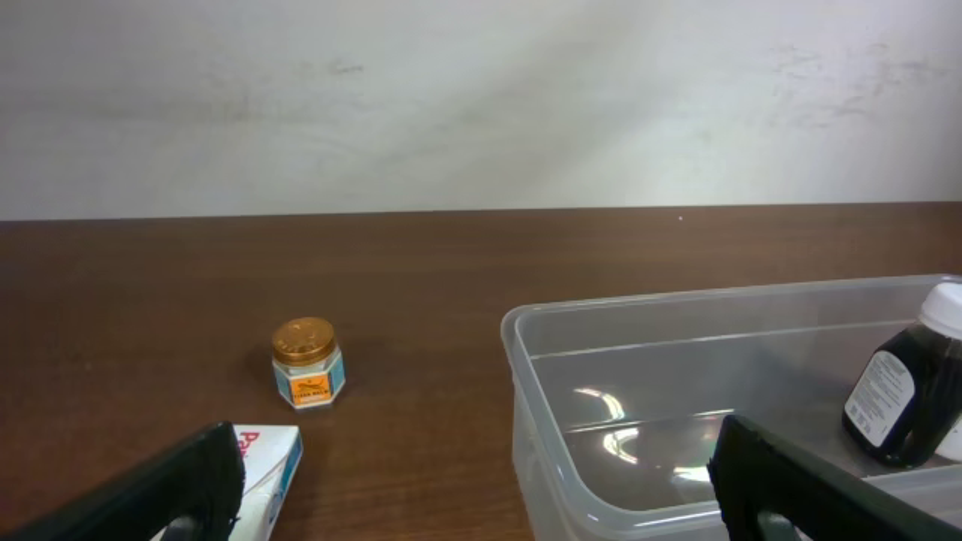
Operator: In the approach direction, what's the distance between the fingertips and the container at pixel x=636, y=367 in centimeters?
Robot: Around 17.0 centimetres forward.
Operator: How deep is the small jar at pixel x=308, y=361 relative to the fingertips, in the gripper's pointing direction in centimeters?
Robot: 17.8 centimetres ahead.
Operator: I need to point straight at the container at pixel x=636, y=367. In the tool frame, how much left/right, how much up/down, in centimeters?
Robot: Go 9.3 centimetres right and 11.1 centimetres down.
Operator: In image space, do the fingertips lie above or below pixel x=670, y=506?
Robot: The fingertips appear above pixel x=670, y=506 in the frame.
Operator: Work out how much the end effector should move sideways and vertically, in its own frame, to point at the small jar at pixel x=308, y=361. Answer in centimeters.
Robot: You'd move 10.9 centimetres left and 11.3 centimetres down.
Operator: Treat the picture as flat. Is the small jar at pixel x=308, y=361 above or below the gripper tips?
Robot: The small jar at pixel x=308, y=361 appears above the gripper tips in the picture.
